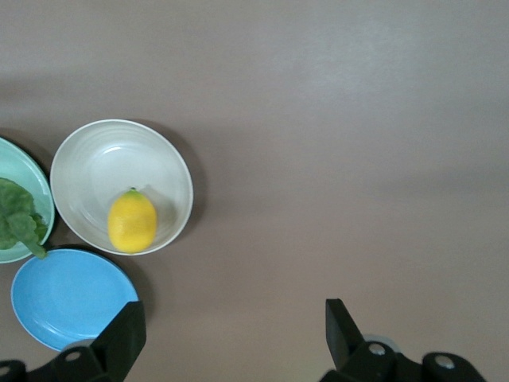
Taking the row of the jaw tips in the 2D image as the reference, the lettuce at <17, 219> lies above it.
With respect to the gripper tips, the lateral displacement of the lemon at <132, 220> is 14.6 centimeters to the left.
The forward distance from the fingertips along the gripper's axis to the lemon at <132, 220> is 23.3 centimeters.
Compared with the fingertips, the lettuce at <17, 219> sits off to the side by 32.6 centimeters to the left.
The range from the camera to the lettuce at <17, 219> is 43.2 centimeters.
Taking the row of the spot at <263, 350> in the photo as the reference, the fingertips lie above it.
